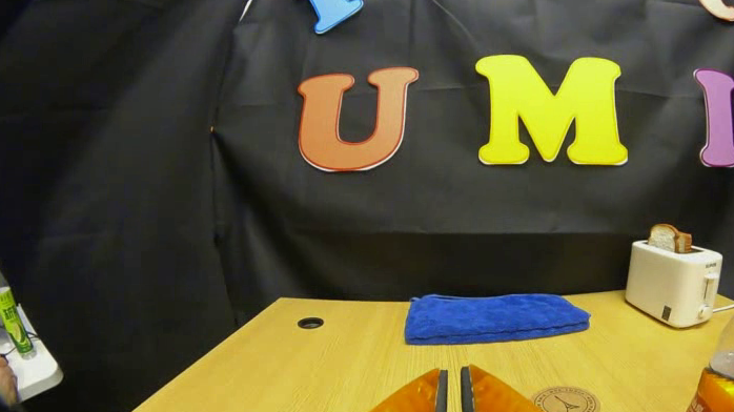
Operator: Do you think the point at (x=256, y=27) or the point at (x=688, y=31) is closer to the camera?
Robot: the point at (x=688, y=31)
Operator: Quick one: the point at (x=652, y=116) nearer the lens than the point at (x=314, y=26)? True or false?
Robot: true
Operator: Range to the point at (x=436, y=243) in centimeters?
Robot: 67.7 cm
Operator: What's the spatial distance between the point at (x=256, y=27) and the point at (x=317, y=265) in centimeters?
Robot: 80.7 cm
Operator: Is the point at (x=317, y=265) less than 46 cm from the camera? True or false?
Robot: false
